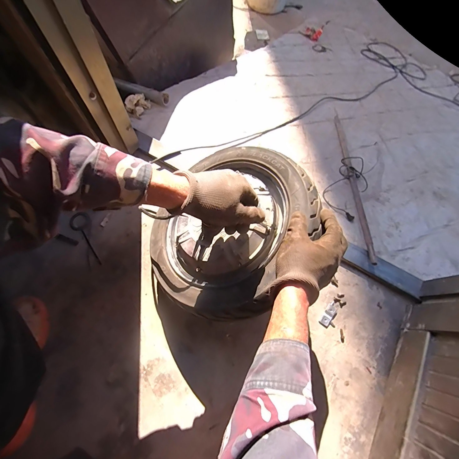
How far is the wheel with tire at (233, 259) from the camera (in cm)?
50.7
